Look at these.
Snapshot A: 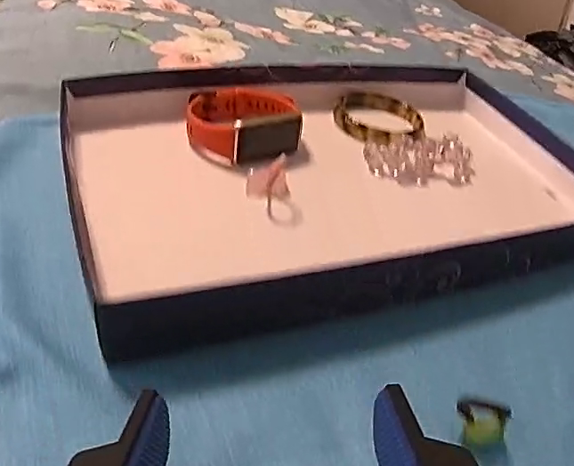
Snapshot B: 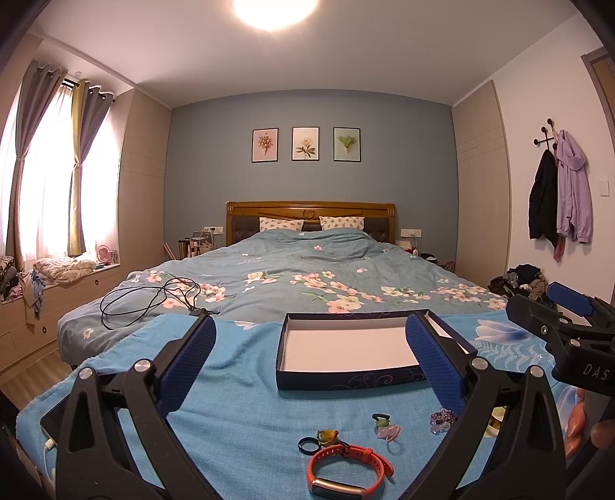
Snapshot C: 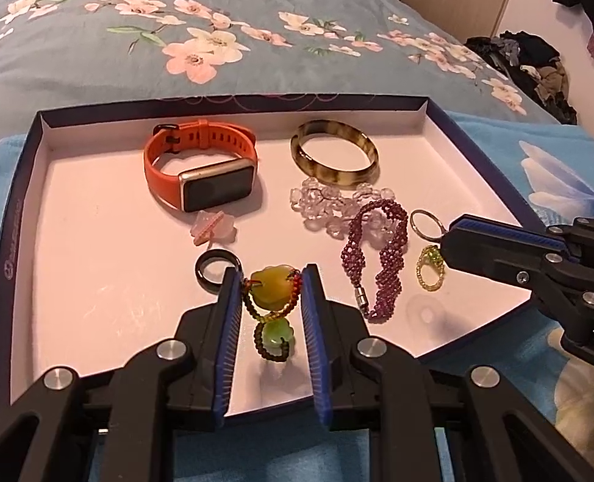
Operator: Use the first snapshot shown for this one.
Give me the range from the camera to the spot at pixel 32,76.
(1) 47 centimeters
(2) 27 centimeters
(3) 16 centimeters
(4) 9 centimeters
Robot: (1)
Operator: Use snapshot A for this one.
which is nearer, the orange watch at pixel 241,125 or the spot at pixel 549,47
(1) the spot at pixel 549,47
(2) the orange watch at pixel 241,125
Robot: (2)
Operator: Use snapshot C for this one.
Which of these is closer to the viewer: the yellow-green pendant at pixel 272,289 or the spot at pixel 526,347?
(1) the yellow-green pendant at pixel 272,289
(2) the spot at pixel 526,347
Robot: (1)
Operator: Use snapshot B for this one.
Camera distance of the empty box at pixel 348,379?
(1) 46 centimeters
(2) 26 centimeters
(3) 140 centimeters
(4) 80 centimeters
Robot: (2)
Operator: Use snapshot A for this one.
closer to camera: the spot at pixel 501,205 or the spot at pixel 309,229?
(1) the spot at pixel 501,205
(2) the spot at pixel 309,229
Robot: (2)
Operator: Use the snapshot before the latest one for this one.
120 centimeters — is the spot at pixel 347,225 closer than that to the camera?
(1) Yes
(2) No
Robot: (2)
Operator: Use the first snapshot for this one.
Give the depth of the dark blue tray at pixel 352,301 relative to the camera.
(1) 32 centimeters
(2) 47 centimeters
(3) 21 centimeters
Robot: (3)
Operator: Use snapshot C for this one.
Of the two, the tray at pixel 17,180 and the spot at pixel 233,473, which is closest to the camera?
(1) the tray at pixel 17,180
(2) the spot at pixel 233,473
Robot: (2)
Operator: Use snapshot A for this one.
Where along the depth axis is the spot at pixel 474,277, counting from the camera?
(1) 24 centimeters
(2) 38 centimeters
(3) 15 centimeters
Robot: (1)
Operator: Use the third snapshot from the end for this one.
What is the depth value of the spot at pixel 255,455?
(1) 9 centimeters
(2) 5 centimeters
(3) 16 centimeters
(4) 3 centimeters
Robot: (3)
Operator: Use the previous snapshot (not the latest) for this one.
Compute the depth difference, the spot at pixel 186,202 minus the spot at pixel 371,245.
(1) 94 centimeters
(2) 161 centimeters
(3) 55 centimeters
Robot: (3)
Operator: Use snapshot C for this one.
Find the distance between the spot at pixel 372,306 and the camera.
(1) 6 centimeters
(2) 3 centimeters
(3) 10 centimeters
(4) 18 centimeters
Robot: (4)
